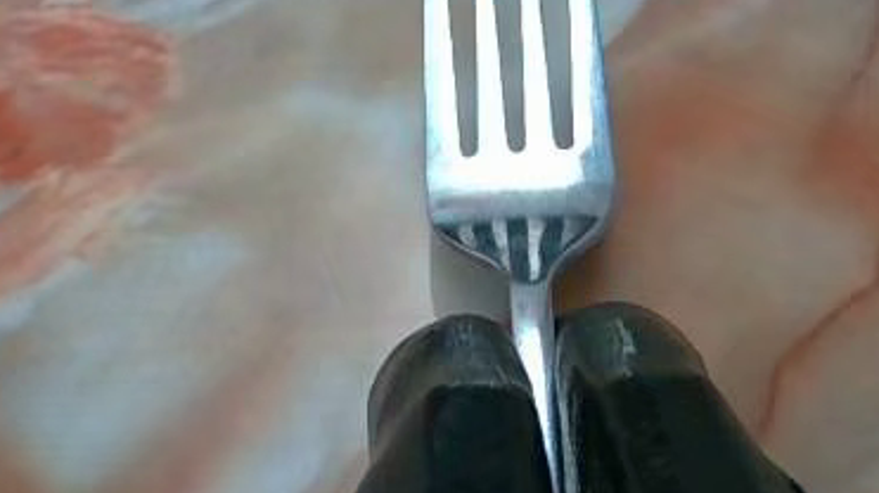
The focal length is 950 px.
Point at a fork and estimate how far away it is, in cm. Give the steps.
Position in the image: (529, 205)
Edge pixels: (427, 196), (612, 192)
Span in pixels = √((612 − 427)² + (196 − 192)²) = 185 px
True span ≈ 2.5 cm
Distance = focal length × true span / span in pixels = 950 × 2.5 / 185 = 12.8 cm
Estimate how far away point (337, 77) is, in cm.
14.3
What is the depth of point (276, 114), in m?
0.140
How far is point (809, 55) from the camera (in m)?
0.142
